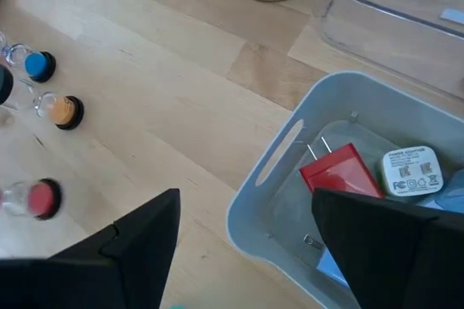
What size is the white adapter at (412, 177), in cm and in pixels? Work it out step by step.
Actual size ≈ 3.2 cm
Edge pixels: (408, 148), (415, 195)
Size in the image = √((415 - 408)² + (195 - 148)²) = 48 px
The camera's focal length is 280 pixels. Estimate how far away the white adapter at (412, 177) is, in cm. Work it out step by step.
Depth = focal length × actual size / size in the image = 280 × 3.2 / 48 = 18.7 cm
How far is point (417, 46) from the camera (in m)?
0.238
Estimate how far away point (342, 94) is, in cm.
20.1
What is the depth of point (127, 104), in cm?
33.7
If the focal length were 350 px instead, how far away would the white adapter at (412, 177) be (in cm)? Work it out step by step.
Depth = focal length × actual size / size in the image = 350 × 3.2 / 48 = 23.3 cm
